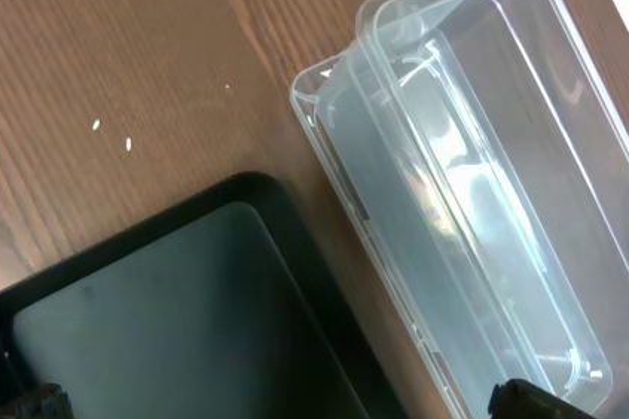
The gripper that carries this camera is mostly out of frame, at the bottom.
The matte black tray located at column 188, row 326: nearer than 100mm to the end effector's fingertips? (yes/no)
no
